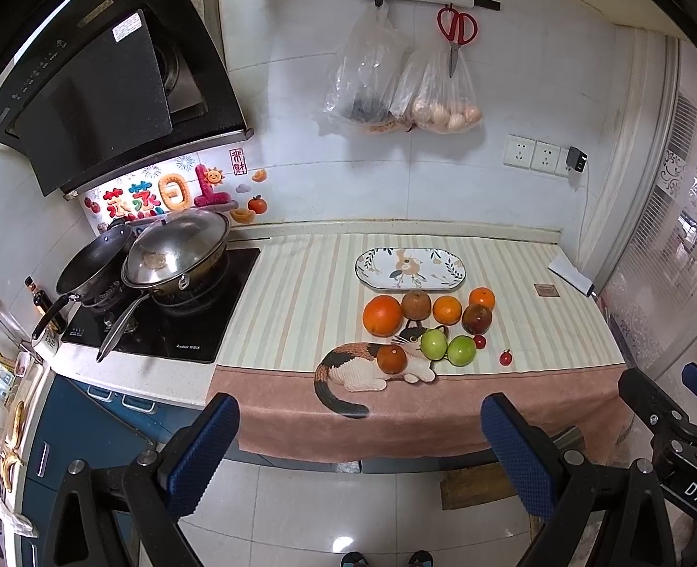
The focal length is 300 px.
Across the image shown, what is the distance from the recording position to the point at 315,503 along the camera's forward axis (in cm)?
93.8

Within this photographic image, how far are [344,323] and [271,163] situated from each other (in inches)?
18.85

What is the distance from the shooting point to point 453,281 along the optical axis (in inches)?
27.23

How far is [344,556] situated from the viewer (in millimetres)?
763

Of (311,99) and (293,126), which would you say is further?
(293,126)

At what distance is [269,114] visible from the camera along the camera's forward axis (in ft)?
2.124

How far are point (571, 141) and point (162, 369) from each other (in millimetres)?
1222

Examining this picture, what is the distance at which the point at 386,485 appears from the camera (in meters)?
0.982

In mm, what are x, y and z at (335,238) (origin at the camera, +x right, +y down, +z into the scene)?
(-39, -134, 873)

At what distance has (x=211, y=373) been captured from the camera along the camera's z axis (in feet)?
1.810

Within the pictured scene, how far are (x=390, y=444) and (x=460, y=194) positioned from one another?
0.677m

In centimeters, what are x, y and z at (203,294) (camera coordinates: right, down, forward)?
(-35.9, 2.2, 66.8)

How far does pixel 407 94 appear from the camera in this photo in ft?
1.686

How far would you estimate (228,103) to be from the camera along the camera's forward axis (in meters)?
0.531

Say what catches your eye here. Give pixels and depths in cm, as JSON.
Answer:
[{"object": "big orange", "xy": [381, 316], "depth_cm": 56.8}, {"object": "empty oval plate", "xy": [409, 268], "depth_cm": 74.3}, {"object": "striped cloth", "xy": [299, 290], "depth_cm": 72.0}]

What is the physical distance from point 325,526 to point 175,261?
3.545 feet

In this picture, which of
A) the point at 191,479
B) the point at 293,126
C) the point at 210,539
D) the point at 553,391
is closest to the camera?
the point at 191,479

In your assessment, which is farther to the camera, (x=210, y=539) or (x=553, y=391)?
(x=210, y=539)
